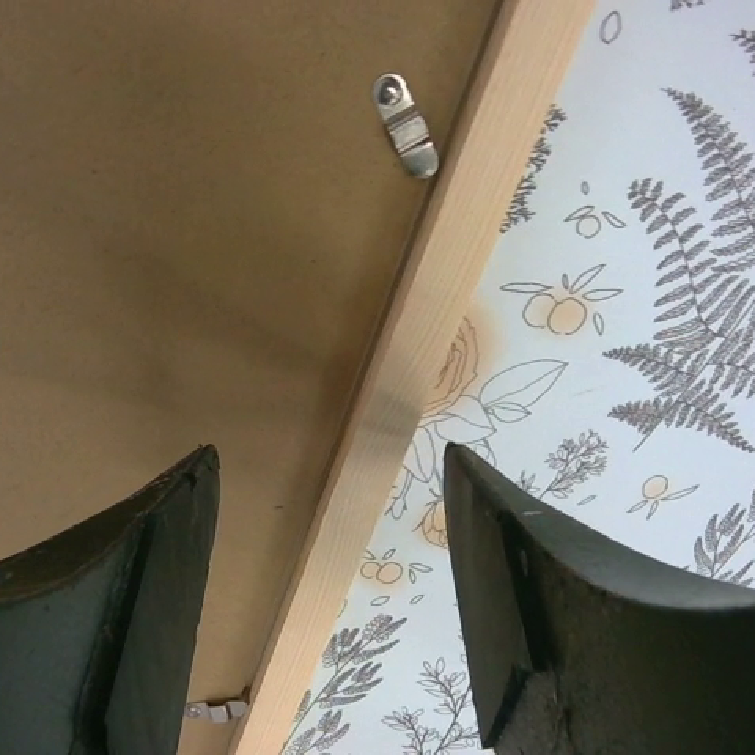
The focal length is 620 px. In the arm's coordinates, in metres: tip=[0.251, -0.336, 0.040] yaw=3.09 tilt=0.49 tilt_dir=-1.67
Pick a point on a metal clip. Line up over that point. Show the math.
Metal clip: at (408, 129)
Going straight down, the gripper lands at: (328, 427)
Gap right in the image: about 0.018 m
Gap up in the image: about 0.074 m
Image right, in the arm's axes = (cos(yaw), sin(yaw)) = (cos(3.09), sin(3.09)) = (-0.999, 0.052)
Image up, in the arm's axes = (-sin(yaw), cos(yaw)) = (-0.052, -0.999)
Move = gap right * image right + gap up * image up = 0.018 * (-0.999, 0.052) + 0.074 * (-0.052, -0.999) = (-0.022, -0.073) m
New position = tip + move = (0.251, -0.336) + (-0.022, -0.073) = (0.229, -0.409) m
Distance to move = sqrt((-0.022)^2 + (-0.073)^2) = 0.076 m
Lined up already (within 0.02 m)? 0.076 >= 0.02, so no
